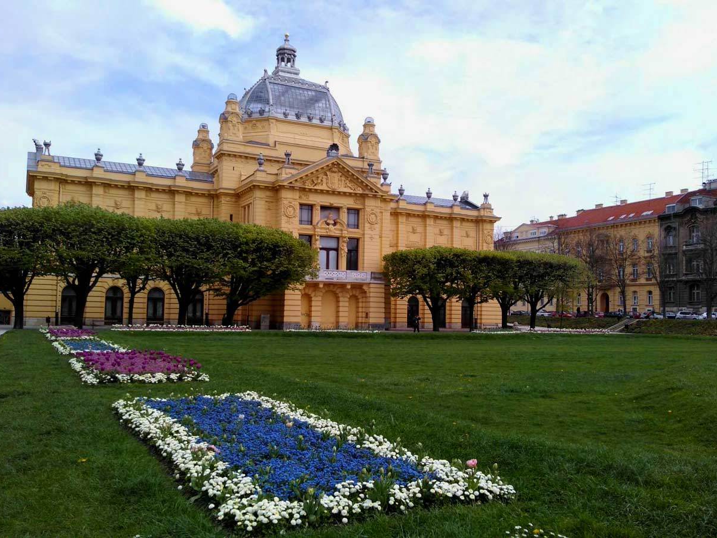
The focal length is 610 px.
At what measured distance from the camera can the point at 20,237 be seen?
38573mm

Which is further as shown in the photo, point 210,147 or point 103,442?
point 210,147

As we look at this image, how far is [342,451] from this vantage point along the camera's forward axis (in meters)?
8.73

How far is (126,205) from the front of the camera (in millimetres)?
54691

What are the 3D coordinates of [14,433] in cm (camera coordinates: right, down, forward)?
(-554, 264, 998)

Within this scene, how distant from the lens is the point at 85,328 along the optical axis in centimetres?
3934

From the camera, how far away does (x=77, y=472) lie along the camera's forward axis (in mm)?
8075

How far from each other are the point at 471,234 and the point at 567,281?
493 inches

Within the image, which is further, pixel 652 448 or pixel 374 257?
pixel 374 257

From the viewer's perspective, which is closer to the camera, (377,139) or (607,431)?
(607,431)

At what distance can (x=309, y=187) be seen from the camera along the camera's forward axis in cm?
5469

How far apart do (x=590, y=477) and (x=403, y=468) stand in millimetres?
2265

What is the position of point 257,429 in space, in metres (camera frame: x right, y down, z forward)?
(-1.62, 2.57, 9.86)

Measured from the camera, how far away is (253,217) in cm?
5401

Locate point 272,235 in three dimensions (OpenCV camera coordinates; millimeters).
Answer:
(-6338, -2458, 45560)

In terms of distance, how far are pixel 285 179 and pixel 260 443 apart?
45616mm

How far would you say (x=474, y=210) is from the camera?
6714cm

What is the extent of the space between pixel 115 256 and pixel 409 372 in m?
27.9

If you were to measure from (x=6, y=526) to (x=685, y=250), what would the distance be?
82.4m

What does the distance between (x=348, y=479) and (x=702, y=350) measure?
2851 centimetres

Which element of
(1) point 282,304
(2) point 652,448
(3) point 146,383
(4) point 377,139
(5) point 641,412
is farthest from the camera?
(4) point 377,139

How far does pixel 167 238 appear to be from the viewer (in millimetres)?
42120

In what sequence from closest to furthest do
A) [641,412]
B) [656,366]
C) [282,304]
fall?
1. [641,412]
2. [656,366]
3. [282,304]
